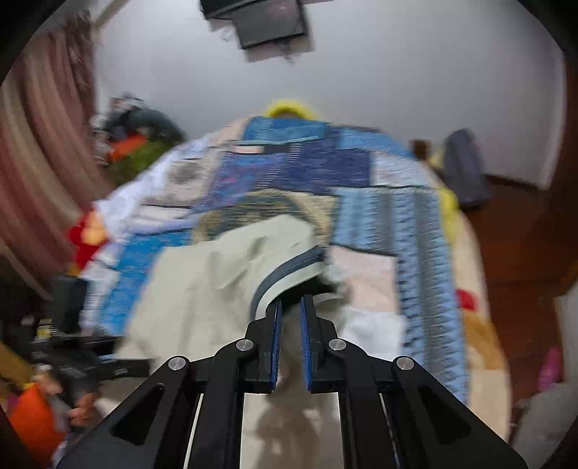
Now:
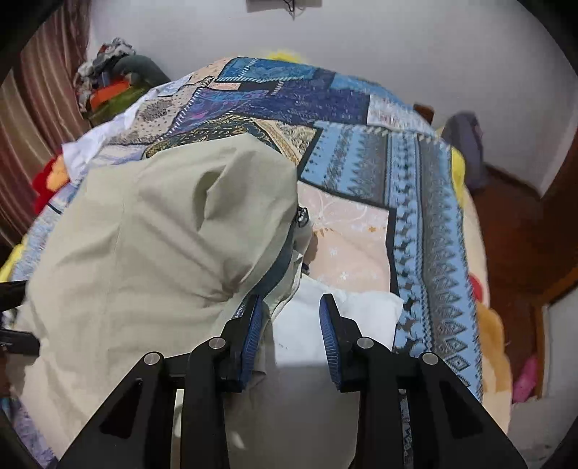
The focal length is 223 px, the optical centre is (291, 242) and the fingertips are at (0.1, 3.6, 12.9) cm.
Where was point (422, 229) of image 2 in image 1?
[419, 265]
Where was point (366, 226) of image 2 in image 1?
[379, 270]
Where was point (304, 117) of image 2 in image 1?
[326, 185]
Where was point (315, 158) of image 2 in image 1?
[340, 223]
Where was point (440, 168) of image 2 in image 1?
[432, 215]
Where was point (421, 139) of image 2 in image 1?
[417, 192]
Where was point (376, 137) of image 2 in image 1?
[382, 197]
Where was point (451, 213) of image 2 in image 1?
[441, 249]
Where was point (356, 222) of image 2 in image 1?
[372, 268]
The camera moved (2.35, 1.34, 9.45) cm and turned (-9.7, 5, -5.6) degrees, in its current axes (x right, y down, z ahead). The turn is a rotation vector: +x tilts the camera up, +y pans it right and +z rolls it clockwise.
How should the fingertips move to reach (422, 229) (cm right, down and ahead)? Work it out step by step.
Same point in image 1: (419, 265)
Lens distortion: too large to triangulate
Estimated depth: about 17.4 cm
Right of the camera: about 11.7 cm
Down from the camera: about -1.2 cm
From the fingertips = (right, down, depth) - fingertips = (11.7, -1.2, 17.4) - (0.1, 3.6, 12.9) = (11.6, -4.8, 4.5) cm
Between the fingers? no
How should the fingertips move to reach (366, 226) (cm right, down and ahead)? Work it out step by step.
Same point in image 1: (379, 270)
Lens distortion: too large to triangulate
Estimated depth: about 17.9 cm
Right of the camera: about 6.3 cm
Down from the camera: about -1.3 cm
From the fingertips = (right, down, depth) - fingertips = (6.3, -1.3, 17.9) - (0.1, 3.6, 12.9) = (6.2, -4.9, 5.0) cm
Between the fingers? no
